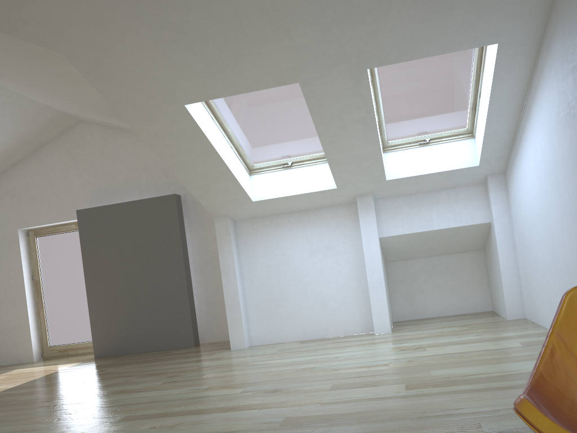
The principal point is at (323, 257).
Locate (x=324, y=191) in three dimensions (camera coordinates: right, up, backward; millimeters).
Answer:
(14, 793, -6010)

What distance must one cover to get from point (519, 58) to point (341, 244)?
2.99m

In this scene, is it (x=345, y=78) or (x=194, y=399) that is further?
(x=345, y=78)

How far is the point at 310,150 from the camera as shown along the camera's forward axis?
587 cm

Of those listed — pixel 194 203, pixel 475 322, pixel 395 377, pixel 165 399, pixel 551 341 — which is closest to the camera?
pixel 551 341

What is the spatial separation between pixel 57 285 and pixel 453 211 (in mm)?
6376

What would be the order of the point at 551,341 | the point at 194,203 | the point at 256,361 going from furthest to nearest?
the point at 194,203
the point at 256,361
the point at 551,341

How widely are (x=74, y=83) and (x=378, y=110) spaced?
3.03 m

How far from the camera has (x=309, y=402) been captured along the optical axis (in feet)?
11.1

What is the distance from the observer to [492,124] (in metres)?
4.98

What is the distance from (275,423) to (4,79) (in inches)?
207

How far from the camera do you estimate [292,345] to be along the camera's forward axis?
239 inches

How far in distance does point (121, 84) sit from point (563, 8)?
3.43 meters

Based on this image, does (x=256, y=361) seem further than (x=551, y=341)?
Yes

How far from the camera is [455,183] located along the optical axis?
19.8ft

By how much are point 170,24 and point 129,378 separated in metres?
3.56

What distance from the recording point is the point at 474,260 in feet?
22.6

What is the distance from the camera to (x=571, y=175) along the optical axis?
3758 millimetres

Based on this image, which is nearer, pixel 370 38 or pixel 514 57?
pixel 370 38

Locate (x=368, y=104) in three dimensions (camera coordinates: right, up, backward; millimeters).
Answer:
(418, 1408, -4575)

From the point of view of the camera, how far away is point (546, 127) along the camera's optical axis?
164 inches

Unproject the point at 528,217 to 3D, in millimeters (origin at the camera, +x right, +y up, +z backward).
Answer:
(2097, 409, -5098)

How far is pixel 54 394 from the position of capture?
16.2 feet
